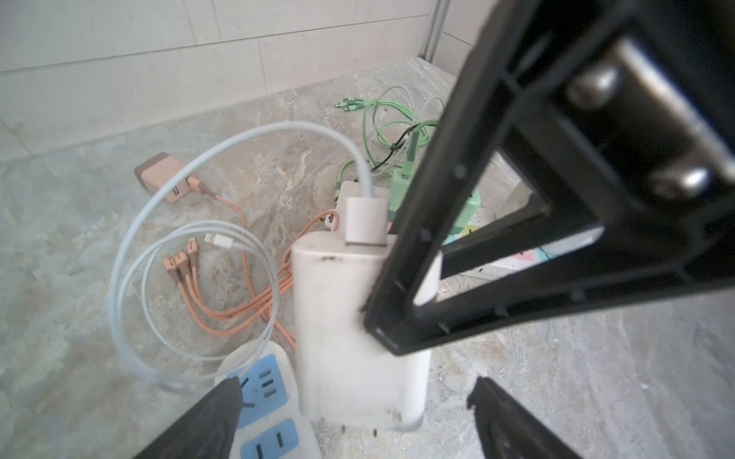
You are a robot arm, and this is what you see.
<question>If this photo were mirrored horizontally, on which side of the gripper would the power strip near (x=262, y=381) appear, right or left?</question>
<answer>right</answer>
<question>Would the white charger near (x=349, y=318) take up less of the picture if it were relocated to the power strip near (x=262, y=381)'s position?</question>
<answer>yes</answer>
